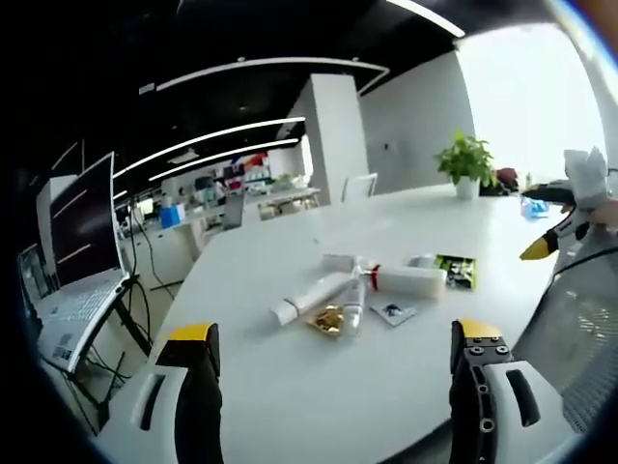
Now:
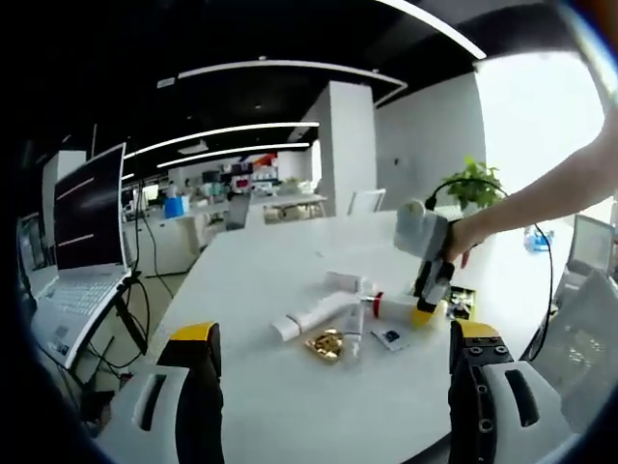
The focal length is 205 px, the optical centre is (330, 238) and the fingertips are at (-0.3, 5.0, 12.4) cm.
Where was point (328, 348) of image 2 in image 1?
[330, 323]
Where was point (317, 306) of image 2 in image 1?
[314, 288]
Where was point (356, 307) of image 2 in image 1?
[356, 282]
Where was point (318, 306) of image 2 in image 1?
[315, 288]
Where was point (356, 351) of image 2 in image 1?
[357, 324]
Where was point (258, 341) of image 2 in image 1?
[257, 327]
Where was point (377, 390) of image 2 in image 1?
[380, 363]
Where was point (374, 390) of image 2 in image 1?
[377, 363]
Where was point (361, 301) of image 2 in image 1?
[360, 275]
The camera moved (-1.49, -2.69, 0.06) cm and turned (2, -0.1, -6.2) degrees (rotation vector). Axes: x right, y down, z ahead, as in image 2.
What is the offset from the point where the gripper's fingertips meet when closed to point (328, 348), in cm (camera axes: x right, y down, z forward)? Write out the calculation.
Match in image 1: (330, 323)
Lens distortion: too large to triangulate
Estimated depth ~ 27.3 cm
Right of the camera ~ -0.2 cm
Down from the camera ~ 16.3 cm
From the fingertips = (right, down, depth) - fingertips = (-0.2, 16.3, 27.3) - (-0.3, 5.0, 12.4) = (0.1, 11.3, 14.9) cm
Is that point where the fingertips would close? no
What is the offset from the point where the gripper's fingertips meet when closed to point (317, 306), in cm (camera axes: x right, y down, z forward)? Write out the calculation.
Match in image 1: (314, 288)
Lens distortion: too large to triangulate
Estimated depth ~ 34.8 cm
Right of the camera ~ -2.3 cm
Down from the camera ~ 12.1 cm
From the fingertips = (right, down, depth) - fingertips = (-2.3, 12.1, 34.8) - (-0.3, 5.0, 12.4) = (-2.0, 7.1, 22.4) cm
Is that point where the fingertips would close? no
